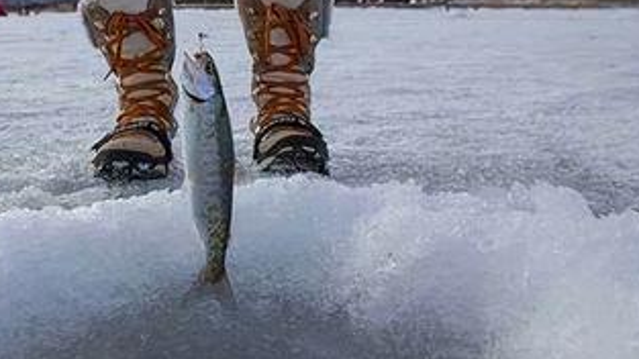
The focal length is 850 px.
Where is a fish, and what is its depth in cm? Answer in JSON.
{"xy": [209, 166], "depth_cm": 76.3}
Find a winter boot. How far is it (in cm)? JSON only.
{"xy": [284, 66], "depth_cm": 138.4}
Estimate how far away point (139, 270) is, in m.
0.912
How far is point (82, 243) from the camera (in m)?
0.912
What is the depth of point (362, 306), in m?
0.869
